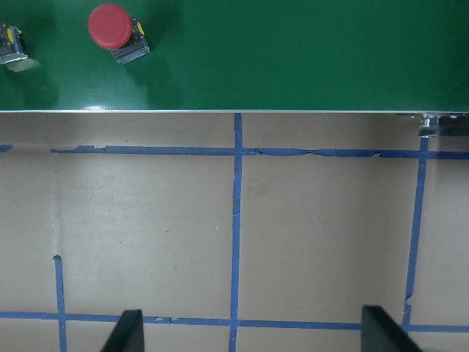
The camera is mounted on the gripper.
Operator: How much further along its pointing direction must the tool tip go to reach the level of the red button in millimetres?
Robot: 190 mm
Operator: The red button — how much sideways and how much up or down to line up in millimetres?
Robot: Left 117 mm and up 187 mm
